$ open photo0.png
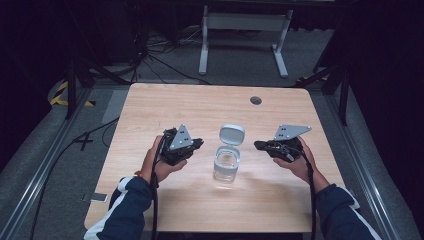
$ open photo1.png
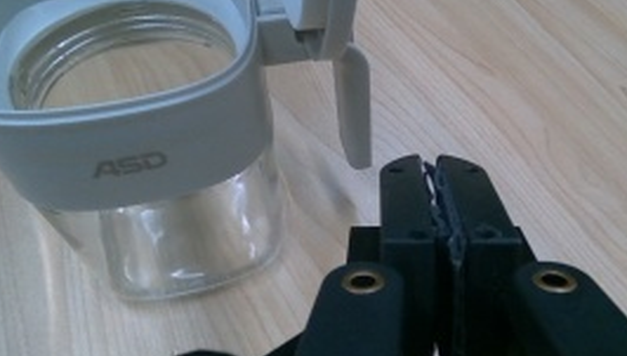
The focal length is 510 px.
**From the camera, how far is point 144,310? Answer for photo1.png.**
0.204 m

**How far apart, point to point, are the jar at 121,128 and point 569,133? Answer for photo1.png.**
0.215 m

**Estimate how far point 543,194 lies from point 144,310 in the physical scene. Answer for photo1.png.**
0.175 m

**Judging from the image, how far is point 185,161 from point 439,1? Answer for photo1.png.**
0.234 m

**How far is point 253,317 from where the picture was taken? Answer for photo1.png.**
0.200 m

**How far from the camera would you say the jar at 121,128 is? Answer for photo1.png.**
0.124 m

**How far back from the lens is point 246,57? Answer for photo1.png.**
0.132 m

